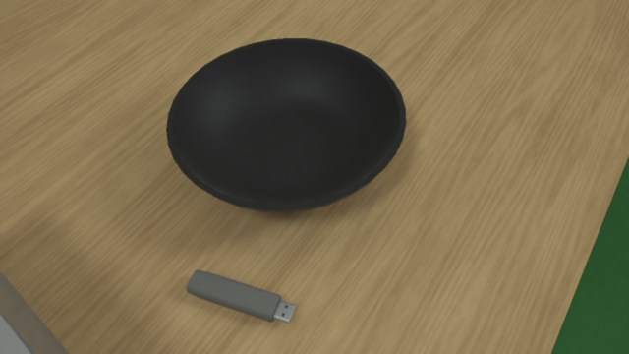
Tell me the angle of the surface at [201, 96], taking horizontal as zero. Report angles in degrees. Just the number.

57

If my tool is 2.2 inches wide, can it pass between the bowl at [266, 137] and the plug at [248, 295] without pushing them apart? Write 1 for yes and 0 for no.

0

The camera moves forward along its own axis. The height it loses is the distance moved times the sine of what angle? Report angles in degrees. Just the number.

52

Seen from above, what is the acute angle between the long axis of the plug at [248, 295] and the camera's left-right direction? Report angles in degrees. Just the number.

19

